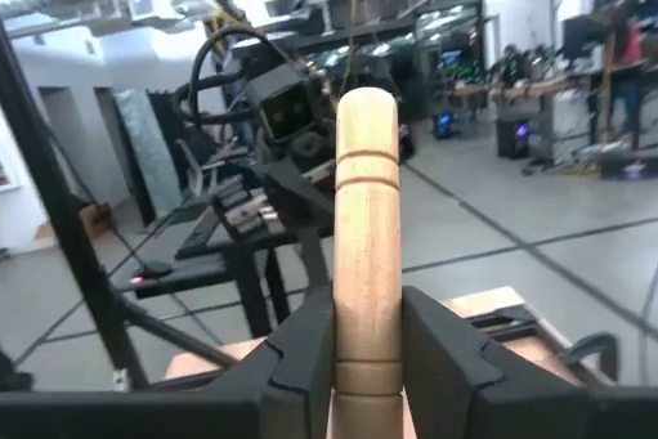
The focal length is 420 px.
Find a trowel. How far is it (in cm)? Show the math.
Pixel: (367, 245)
Edges: (334, 275), (401, 275)
Size in the image = 401 − 334 = 67 px
Physical size ≈ 1.6 cm
Distance = focal length × physical size ÷ size in the image = 420 × 1.6 ÷ 67 = 10.0 cm
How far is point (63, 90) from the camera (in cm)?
539.3
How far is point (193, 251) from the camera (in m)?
1.32
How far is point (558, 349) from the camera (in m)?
0.70
